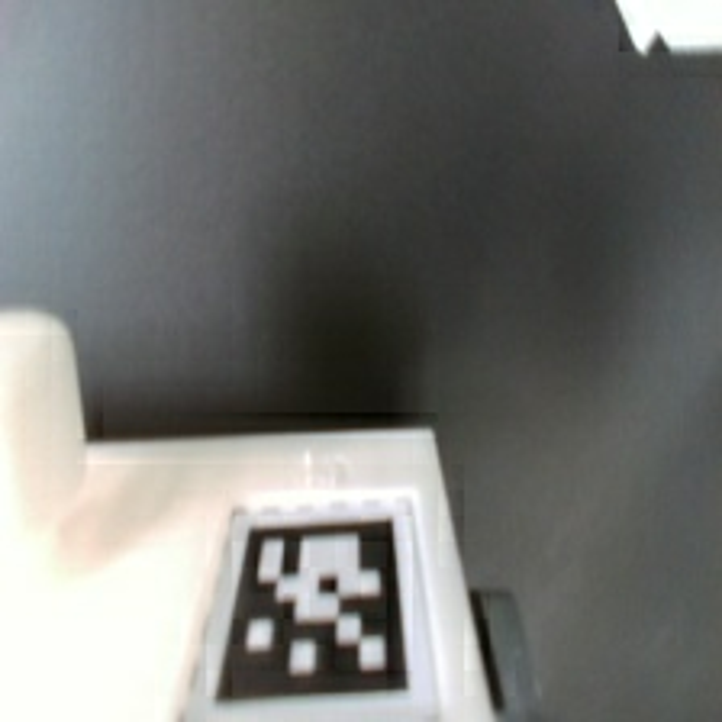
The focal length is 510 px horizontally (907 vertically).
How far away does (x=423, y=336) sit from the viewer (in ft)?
0.33

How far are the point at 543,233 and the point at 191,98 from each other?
67 millimetres

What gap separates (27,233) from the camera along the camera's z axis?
9.5cm

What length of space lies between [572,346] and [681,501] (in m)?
0.03

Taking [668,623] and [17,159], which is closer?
[17,159]

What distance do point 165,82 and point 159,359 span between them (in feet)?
0.10

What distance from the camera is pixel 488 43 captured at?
0.09 metres

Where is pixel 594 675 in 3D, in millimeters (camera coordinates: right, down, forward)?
(52, 41, 116)

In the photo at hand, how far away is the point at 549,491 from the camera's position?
0.11m

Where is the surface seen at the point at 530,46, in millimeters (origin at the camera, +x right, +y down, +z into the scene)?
(29, -31, 92)

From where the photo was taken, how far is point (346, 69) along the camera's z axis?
0.09 metres

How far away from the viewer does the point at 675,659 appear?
11.6cm

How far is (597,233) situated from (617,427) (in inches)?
0.94

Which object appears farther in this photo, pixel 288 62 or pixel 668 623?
pixel 668 623

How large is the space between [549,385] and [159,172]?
0.08 metres

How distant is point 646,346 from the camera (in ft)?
0.34

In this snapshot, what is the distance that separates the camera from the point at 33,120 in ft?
0.30

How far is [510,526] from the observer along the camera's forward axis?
0.11m

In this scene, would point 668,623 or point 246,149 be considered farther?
point 668,623

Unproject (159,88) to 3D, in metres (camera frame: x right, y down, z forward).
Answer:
(-0.037, -0.027, 0.092)

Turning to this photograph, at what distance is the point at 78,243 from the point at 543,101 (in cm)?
8.8
